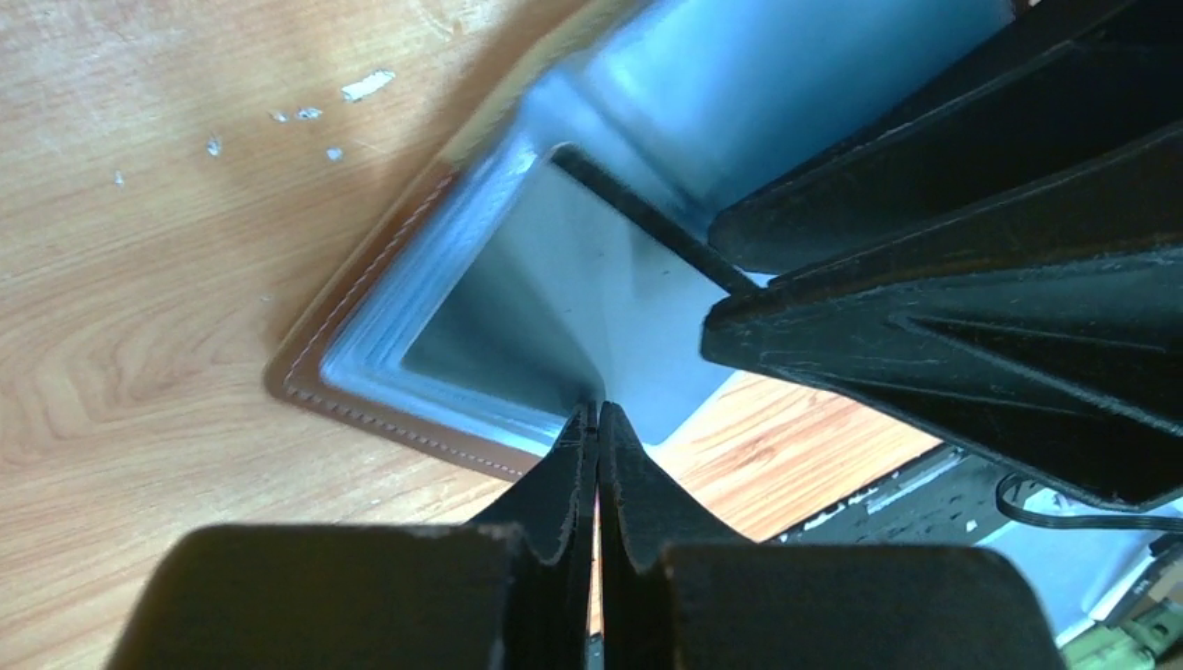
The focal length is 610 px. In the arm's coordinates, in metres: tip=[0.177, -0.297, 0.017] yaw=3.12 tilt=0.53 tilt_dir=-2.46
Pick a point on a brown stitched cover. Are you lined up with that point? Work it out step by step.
Brown stitched cover: pixel (366, 408)
Where the gripper would land: (584, 393)
Gap right in the image ≈ -0.051 m
Gap up in the image ≈ 0.009 m (as if seen from straight overhead; perspective puts the point's pixel below the landing spot)
Image right, in the arm's axes = (cos(yaw), sin(yaw)) = (cos(3.12), sin(3.12)) = (-1.000, 0.022)
Image up, in the arm's axes = (-sin(yaw), cos(yaw)) = (-0.022, -1.000)
Move = gap right × image right + gap up × image up = -0.051 × (-1.000, 0.022) + 0.009 × (-0.022, -1.000) = (0.051, -0.010) m
Target = tip + move = (0.177, -0.297) + (0.051, -0.010) = (0.228, -0.307) m
Length of the move = √(0.051² + (-0.010)²) = 0.052 m
Lined up (within 0.02 m)? 0.052 ≥ 0.02, so no
